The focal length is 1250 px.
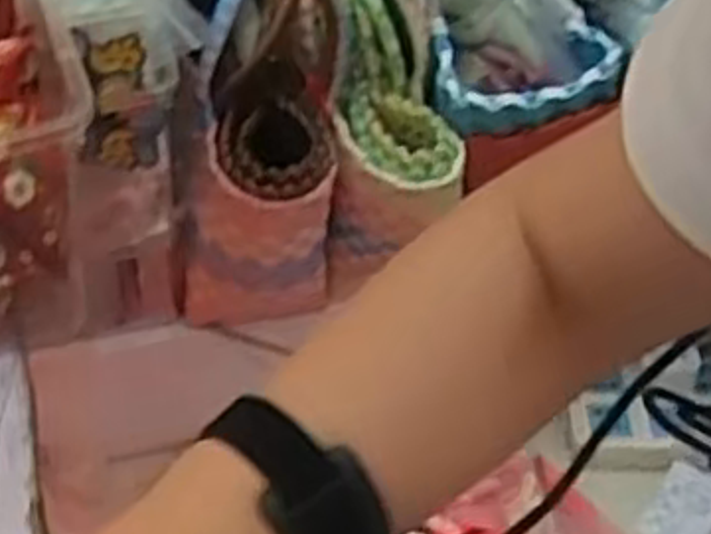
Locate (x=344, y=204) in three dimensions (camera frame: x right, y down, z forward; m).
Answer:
(-0.009, -0.047, 0.938)

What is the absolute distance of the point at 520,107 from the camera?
2.914ft

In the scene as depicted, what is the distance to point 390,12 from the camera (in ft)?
2.849

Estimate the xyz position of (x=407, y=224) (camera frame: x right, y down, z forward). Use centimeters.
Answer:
(3.8, -3.2, 93.6)

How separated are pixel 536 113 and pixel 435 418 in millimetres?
502

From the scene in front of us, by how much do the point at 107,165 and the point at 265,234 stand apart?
5.62 inches

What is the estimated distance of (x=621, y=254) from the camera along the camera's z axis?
1.441 feet

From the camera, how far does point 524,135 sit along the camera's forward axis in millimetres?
902

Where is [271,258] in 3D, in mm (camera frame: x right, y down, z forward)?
(-62, -7, 917)

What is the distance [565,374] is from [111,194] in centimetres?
45.2

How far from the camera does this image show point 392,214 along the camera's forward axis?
3.035 ft

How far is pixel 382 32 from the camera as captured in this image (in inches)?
34.77

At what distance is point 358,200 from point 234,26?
0.514ft

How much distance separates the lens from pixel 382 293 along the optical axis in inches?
17.04

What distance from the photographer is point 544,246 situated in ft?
1.427

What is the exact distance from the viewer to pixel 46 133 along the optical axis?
0.485 metres
